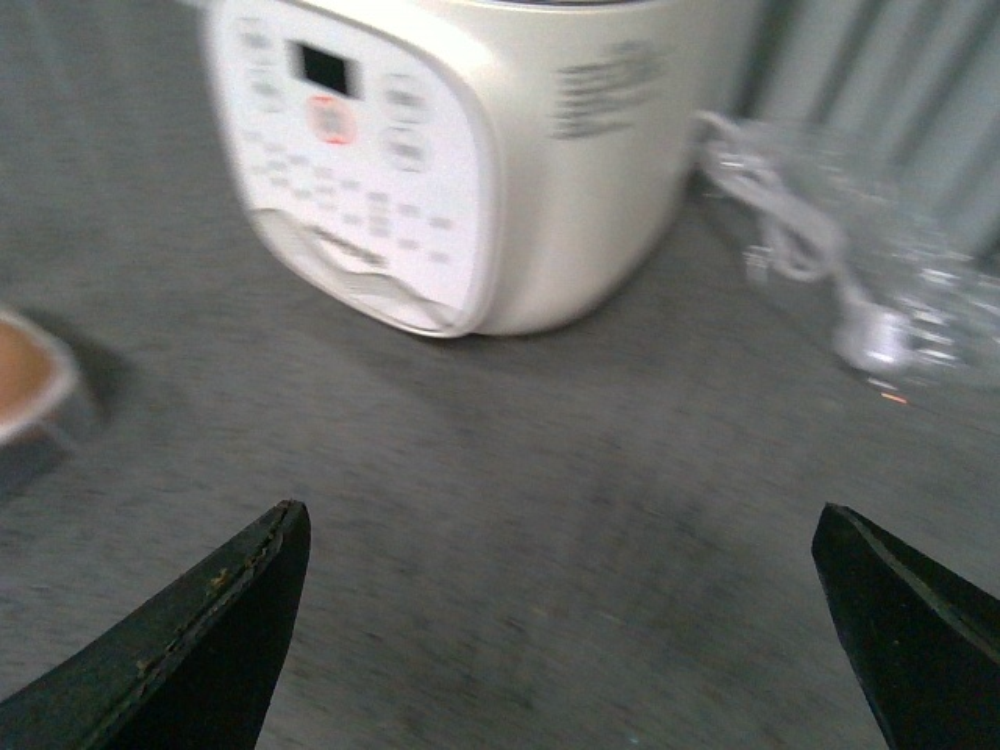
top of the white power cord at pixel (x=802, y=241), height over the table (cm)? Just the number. 4.6
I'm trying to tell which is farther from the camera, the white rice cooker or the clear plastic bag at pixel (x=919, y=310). clear plastic bag
